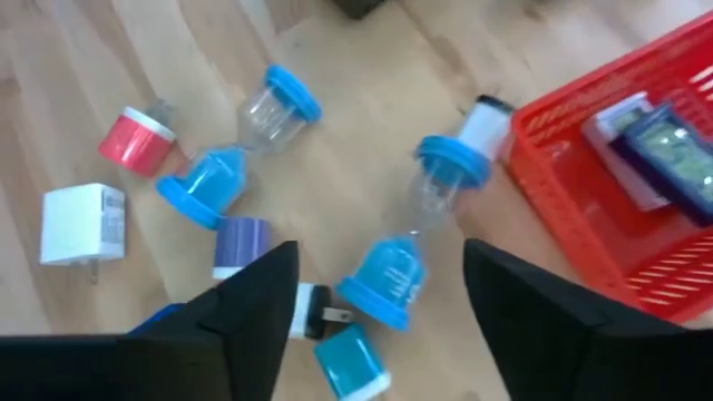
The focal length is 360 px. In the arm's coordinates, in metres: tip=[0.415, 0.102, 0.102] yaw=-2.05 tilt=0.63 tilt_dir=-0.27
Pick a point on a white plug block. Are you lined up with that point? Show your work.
White plug block: at (77, 223)
Where the gripper would land if it went straight down: (398, 272)
Gap right in the picture ≈ -0.190 m
Gap up in the picture ≈ 0.029 m
Picture right, in the arm's axes = (cos(yaw), sin(yaw)) = (cos(-2.05), sin(-2.05)) = (-0.461, -0.887)
Picture up, in the arm's axes = (-sin(yaw), cos(yaw)) = (0.887, -0.461)
Move = gap right × picture right + gap up × picture up = -0.190 × (-0.461, -0.887) + 0.029 × (0.887, -0.461) = (0.113, 0.155) m
New position = tip + move = (0.415, 0.102) + (0.113, 0.155) = (0.528, 0.257) m
Distance to move = √(0.113² + 0.155²) = 0.192 m
Lined up (within 0.02 m)? 0.192 ≥ 0.02, so no
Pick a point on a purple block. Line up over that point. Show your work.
Purple block: at (241, 241)
Where the gripper would land if it went straight down: (398, 272)
Gap right in the picture ≈ -0.087 m
Gap up in the picture ≈ 0.017 m
Picture right, in the arm's axes = (cos(yaw), sin(yaw)) = (cos(-2.05), sin(-2.05)) = (-0.461, -0.887)
Picture up, in the arm's axes = (-sin(yaw), cos(yaw)) = (0.887, -0.461)
Move = gap right × picture right + gap up × picture up = -0.087 × (-0.461, -0.887) + 0.017 × (0.887, -0.461) = (0.055, 0.069) m
New position = tip + move = (0.415, 0.102) + (0.055, 0.069) = (0.470, 0.171) m
Distance to move = √(0.055² + 0.069²) = 0.088 m
Lined up to begin with (within 0.02 m)? 0.088 ≥ 0.02, so no
